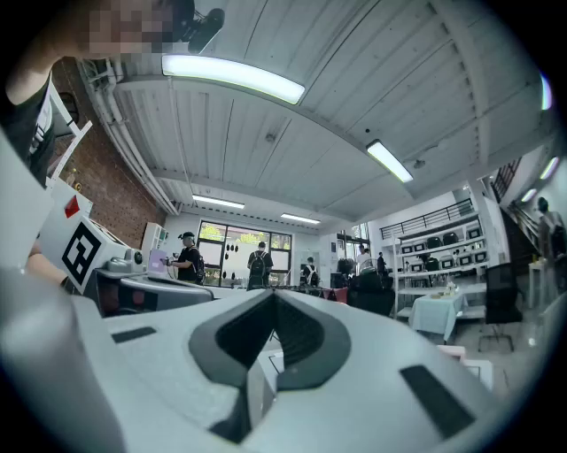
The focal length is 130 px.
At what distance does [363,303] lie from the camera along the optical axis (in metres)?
1.023

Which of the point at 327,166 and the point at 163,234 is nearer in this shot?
the point at 327,166

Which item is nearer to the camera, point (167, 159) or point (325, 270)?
point (167, 159)

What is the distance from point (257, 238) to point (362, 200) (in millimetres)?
3465

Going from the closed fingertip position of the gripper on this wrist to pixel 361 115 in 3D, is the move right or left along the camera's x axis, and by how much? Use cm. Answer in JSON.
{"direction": "right", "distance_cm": 101.8}

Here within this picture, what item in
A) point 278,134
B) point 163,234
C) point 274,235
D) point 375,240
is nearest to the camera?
point 278,134

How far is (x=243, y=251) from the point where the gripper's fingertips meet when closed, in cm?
453.4

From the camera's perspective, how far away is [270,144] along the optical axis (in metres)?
1.784

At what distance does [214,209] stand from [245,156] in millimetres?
2579

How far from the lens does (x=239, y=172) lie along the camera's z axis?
2.413 metres

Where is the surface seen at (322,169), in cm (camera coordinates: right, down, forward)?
(80.6, -97.0, 216.6)

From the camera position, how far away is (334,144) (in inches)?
64.78

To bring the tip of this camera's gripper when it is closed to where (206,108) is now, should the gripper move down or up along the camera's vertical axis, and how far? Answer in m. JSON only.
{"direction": "up", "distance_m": 1.478}

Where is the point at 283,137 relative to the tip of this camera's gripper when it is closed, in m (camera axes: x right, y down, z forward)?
(0.095, -1.258, 1.543)

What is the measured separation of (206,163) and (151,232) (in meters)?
2.270

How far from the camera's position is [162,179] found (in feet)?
7.389

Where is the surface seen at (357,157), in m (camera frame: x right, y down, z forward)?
(1.272, -1.058, 1.791)

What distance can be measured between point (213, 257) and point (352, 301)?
159.71 inches

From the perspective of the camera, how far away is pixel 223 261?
4.132 meters

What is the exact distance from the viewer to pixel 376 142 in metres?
1.161

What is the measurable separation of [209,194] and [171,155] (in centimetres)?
130.2

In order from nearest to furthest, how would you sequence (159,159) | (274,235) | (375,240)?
(159,159) < (274,235) < (375,240)

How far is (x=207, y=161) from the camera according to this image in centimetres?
212.9

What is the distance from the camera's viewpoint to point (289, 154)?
6.353ft

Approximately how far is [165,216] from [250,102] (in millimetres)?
4289

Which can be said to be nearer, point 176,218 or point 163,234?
point 163,234

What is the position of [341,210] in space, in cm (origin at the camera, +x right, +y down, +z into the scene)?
(182.5, -41.7, 353.7)
